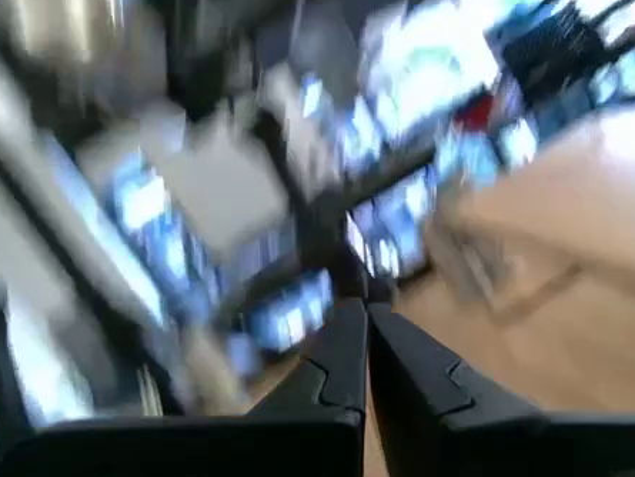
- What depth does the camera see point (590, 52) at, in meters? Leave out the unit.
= 2.331
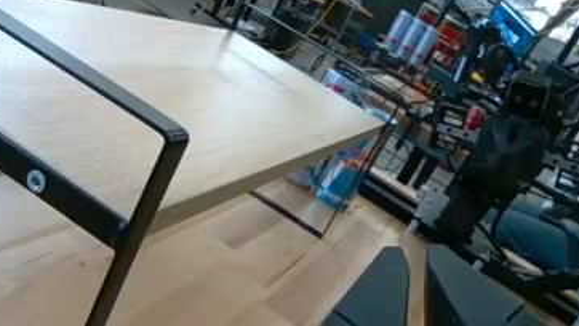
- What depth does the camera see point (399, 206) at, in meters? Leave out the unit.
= 0.764
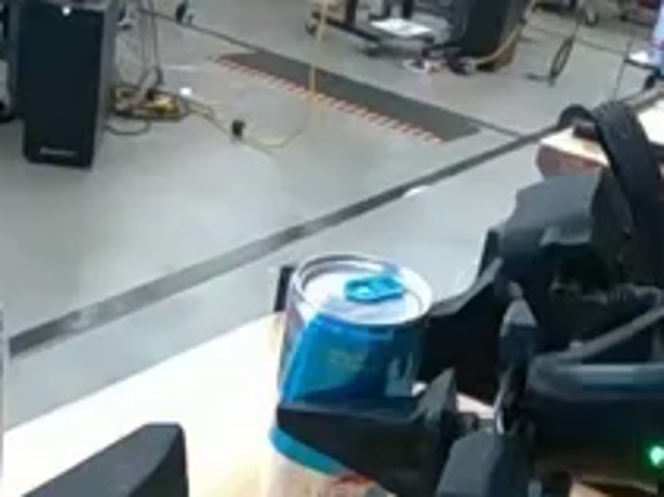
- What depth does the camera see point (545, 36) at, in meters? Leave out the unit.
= 5.711
